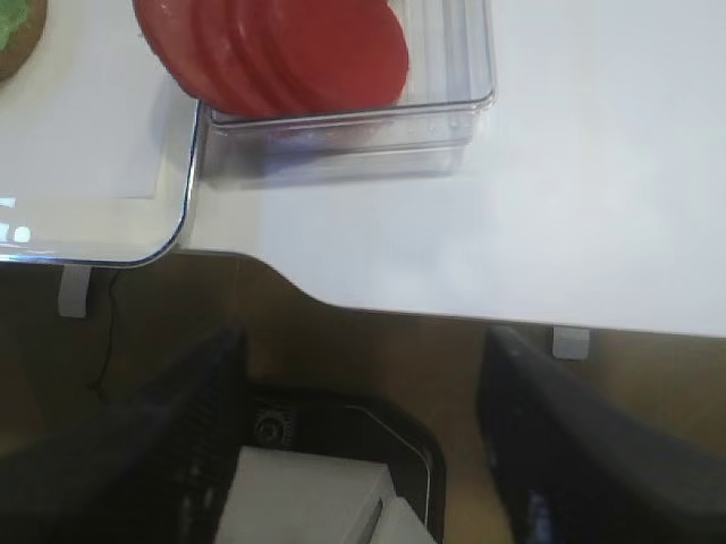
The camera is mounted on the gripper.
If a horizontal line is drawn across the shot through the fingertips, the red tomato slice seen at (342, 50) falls above it.
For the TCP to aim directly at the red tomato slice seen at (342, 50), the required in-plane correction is 1.0 centimeters to the left and 6.1 centimeters up.
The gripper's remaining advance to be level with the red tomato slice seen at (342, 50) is 17.8 centimeters.
